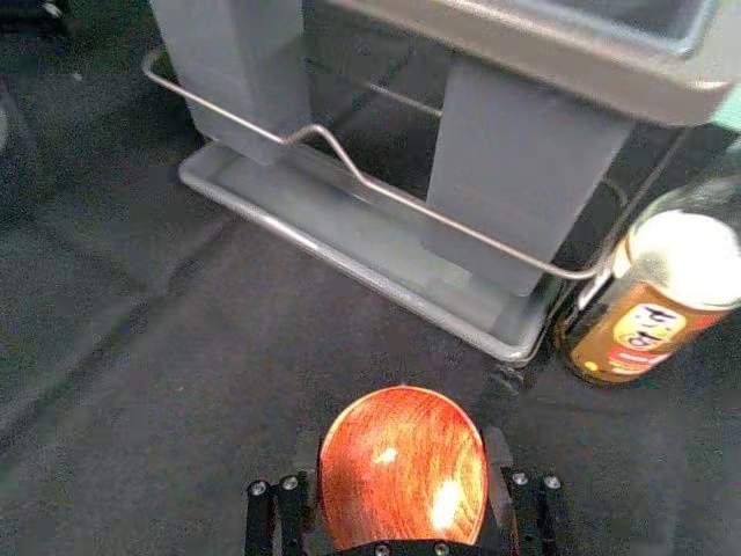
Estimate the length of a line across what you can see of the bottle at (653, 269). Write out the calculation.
True size ≈ 4.5 cm
Edges: (627, 234), (699, 332)
Size in the image = √((699 − 627)² + (332 − 234)²) = 122 px
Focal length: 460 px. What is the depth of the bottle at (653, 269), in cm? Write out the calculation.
Depth = focal length × true size / size in the image = 460 × 4.5 / 122 = 17.0 cm
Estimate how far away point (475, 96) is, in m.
0.15
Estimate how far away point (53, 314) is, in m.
0.25
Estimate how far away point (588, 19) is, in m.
0.12
